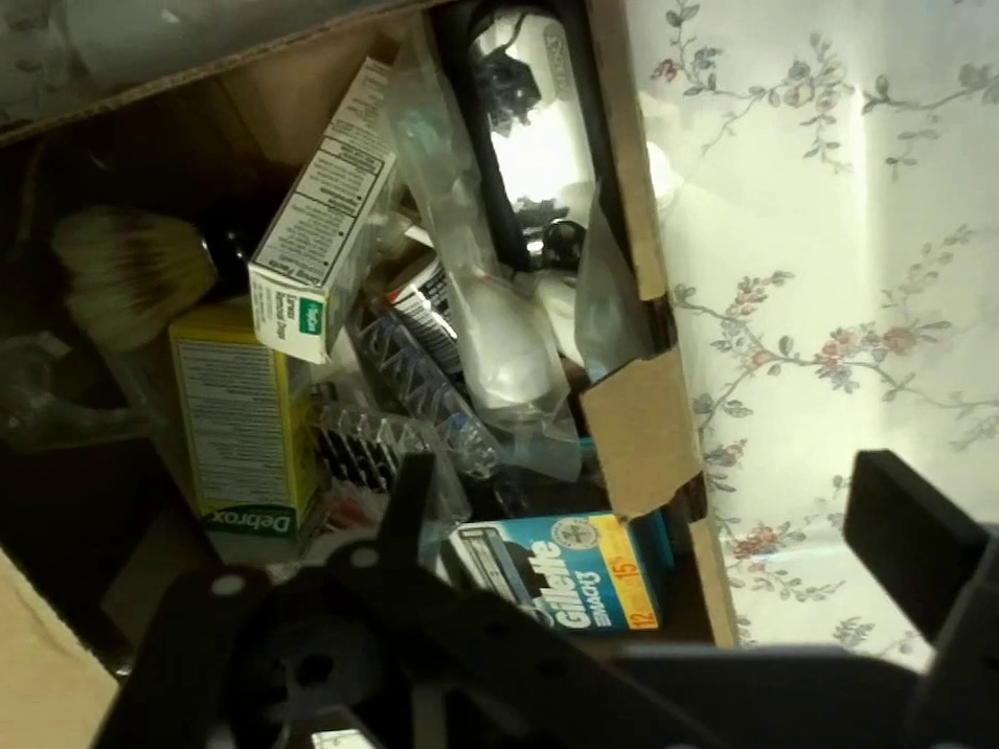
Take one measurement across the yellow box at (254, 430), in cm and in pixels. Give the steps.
Real size ≈ 5.3 cm
Edge pixels: (186, 440), (307, 423)
Size in the image = √((307 − 186)² + (440 − 423)²) = 122 px
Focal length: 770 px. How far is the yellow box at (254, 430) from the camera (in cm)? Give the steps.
Depth = focal length × real size / size in the image = 770 × 5.3 / 122 = 33.5 cm
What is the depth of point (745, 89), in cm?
28.6
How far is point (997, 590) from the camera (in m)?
0.10
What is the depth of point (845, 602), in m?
0.41
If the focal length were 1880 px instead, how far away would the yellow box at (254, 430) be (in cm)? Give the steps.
Depth = focal length × real size / size in the image = 1880 × 5.3 / 122 = 81.7 cm
